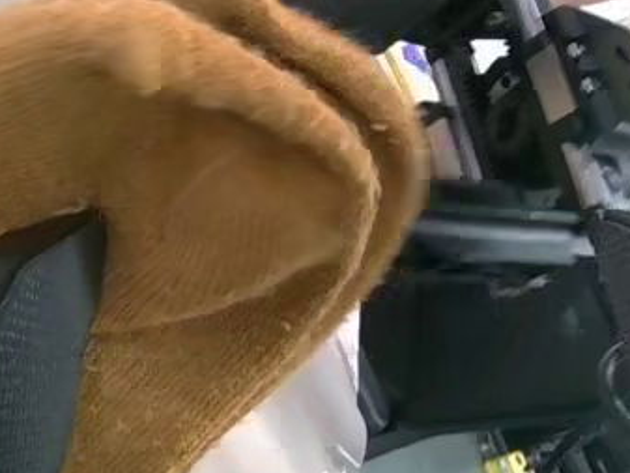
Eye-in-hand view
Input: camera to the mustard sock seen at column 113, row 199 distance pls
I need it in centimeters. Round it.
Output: 10 cm
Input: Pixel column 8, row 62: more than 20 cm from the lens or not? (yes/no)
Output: No
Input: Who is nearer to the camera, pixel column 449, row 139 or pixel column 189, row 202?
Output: Pixel column 189, row 202
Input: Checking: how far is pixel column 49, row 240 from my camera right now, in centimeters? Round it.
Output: 8 cm
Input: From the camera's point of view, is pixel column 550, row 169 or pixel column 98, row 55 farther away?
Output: Pixel column 550, row 169
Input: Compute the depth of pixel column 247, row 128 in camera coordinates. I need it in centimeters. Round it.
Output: 10 cm
